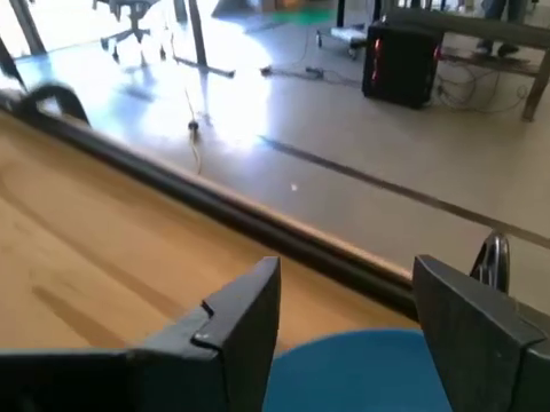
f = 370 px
### Which has the larger depth value, point (304,26) or point (375,95)?
A) point (375,95)
B) point (304,26)
B)

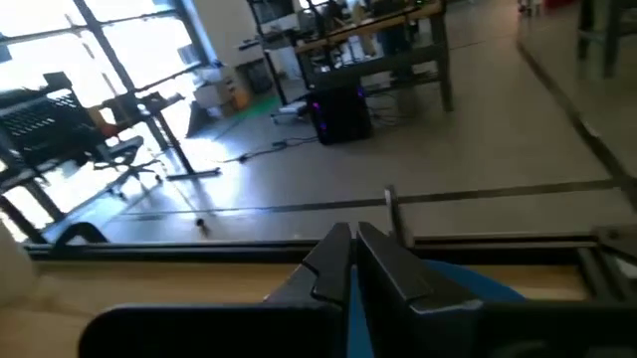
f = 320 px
### Which has the larger depth value, point (477,40) or point (13,305)?
A) point (13,305)
B) point (477,40)
B)

